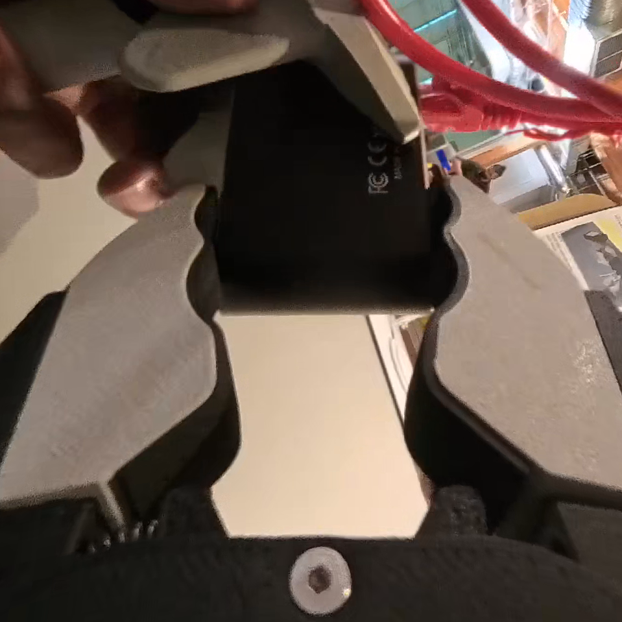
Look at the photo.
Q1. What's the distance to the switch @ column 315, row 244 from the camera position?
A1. 11.5 centimeters

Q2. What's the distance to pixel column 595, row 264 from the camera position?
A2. 71.0 centimeters

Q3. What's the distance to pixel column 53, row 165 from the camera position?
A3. 15.6 centimeters

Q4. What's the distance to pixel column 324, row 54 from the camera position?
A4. 11.8 centimeters

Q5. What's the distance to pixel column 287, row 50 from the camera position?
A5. 11.4 centimeters

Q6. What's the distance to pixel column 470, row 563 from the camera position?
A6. 5.6 centimeters

